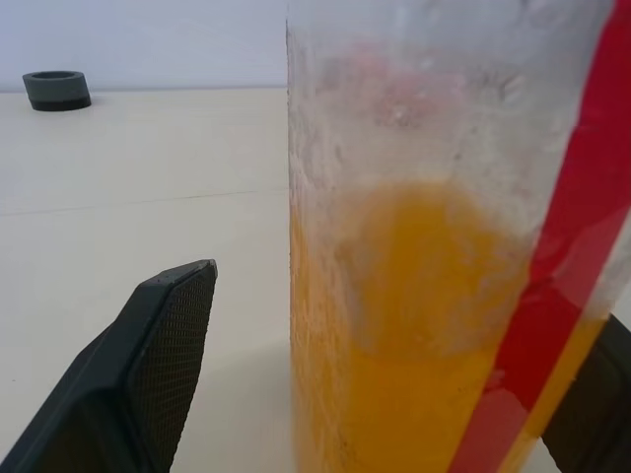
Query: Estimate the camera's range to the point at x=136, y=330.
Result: 64 mm.
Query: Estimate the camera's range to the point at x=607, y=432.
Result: 63 mm.
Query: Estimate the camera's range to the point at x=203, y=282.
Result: 92 mm.
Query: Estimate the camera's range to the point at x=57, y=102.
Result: 435 mm.
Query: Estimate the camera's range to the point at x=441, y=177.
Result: 76 mm.
